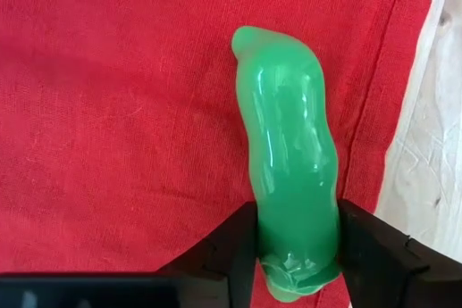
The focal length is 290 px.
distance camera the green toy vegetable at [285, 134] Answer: Approximately 80 mm.
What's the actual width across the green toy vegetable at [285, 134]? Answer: Maybe 26 mm.
